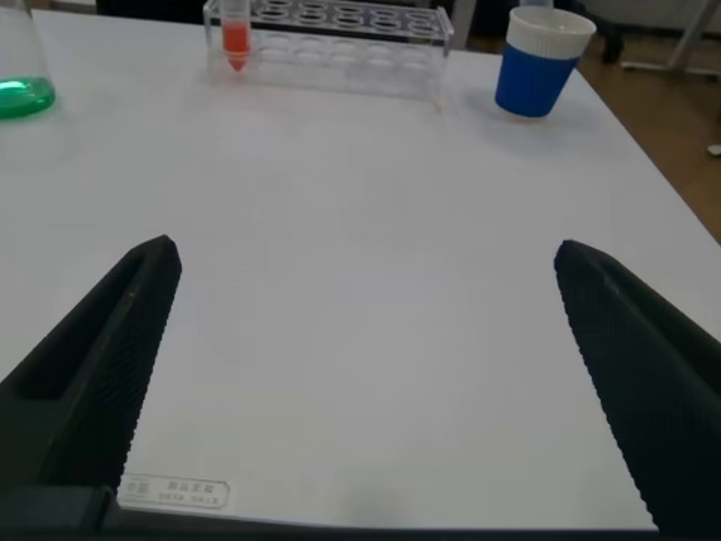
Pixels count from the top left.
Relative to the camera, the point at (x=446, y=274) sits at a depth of 33.0 centimetres.
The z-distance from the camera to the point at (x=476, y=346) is 28.9 centimetres.
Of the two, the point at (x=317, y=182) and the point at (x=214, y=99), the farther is the point at (x=214, y=99).
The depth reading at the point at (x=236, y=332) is 27.4 centimetres.
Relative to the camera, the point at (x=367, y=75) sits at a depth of 53.6 centimetres.
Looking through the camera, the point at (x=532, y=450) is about 24.6 centimetres away.
